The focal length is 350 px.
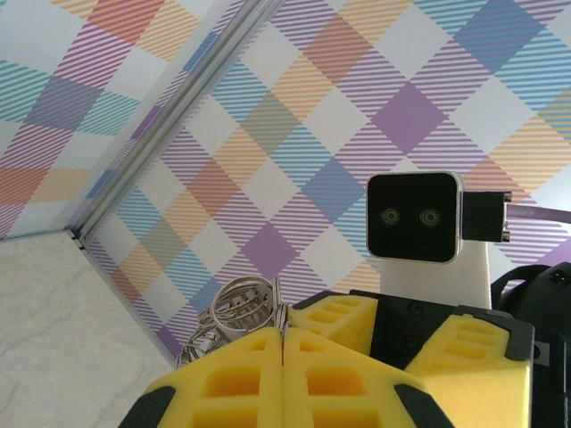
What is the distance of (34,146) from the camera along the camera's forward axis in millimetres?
542

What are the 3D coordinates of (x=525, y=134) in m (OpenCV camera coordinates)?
(0.379, -0.125, 0.537)

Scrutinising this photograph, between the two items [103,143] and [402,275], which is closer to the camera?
[402,275]

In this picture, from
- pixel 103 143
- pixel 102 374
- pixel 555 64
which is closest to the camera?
pixel 555 64

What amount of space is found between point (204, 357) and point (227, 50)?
67.2 centimetres

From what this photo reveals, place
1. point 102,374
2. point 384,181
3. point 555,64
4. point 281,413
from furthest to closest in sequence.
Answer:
point 102,374 → point 555,64 → point 384,181 → point 281,413

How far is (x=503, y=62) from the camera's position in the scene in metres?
0.535

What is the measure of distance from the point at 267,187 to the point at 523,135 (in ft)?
1.422

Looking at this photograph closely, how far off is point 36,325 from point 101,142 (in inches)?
13.10

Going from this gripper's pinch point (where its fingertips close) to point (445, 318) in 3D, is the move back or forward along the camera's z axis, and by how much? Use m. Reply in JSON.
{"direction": "forward", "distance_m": 0.056}

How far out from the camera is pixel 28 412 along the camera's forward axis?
18.92 inches

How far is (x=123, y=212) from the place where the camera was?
2.621 feet

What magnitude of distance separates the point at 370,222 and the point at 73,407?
0.575m

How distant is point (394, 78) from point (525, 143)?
22.8 centimetres

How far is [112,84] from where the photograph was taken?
55.7 cm

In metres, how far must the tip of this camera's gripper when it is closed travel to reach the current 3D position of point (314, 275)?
0.589

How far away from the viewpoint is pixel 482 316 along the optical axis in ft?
0.419

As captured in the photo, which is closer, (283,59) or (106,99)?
(106,99)

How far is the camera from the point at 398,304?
0.161m

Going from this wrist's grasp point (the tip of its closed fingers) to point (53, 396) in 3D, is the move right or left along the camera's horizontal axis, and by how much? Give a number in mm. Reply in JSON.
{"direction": "left", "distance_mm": 338}

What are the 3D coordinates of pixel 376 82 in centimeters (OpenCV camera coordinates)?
(16.4, -22.8, 59.8)

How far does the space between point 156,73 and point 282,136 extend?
0.814ft

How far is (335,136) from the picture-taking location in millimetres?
631

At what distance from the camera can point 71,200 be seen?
72.1 centimetres

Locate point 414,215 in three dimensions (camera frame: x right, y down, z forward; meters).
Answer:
(0.062, 0.000, 0.163)

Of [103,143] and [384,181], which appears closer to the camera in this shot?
[384,181]

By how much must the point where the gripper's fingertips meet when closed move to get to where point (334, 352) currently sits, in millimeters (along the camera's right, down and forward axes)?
(11, -5, -17)
